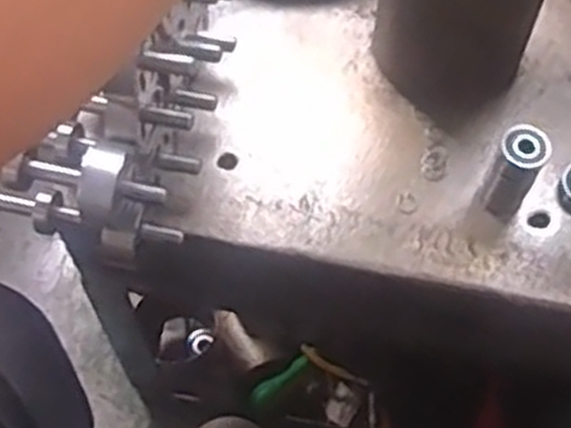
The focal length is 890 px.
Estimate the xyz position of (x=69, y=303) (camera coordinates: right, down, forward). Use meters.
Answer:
(-0.258, 0.108, 1.062)

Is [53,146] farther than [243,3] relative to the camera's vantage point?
No

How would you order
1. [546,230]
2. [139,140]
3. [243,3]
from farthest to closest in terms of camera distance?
[243,3] > [546,230] > [139,140]

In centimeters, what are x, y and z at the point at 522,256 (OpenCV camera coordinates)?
(16.4, 2.9, 60.9)

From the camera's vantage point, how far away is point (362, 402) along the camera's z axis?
3.207 ft

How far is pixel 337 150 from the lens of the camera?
65.1cm

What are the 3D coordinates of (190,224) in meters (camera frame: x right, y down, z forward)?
(-0.066, 0.008, 0.617)

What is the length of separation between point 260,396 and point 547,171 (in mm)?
432

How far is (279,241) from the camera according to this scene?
61.8 centimetres

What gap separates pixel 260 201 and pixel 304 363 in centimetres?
38.9

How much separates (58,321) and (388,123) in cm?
55.6

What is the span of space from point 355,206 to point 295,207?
4.3 cm

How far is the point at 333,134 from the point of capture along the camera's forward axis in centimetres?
65.9

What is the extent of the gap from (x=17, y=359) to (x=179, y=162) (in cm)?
17.1

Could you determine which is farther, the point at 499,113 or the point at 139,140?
the point at 499,113

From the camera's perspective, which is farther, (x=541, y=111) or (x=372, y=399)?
(x=372, y=399)

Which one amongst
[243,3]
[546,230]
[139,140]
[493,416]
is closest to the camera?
[139,140]

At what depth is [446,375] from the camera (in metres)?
0.954

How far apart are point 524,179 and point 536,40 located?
15.1 centimetres

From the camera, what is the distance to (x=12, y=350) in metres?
0.530

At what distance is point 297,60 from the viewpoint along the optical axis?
69.2cm

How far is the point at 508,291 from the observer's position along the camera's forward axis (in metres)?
0.600

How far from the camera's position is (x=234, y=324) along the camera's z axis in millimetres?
942
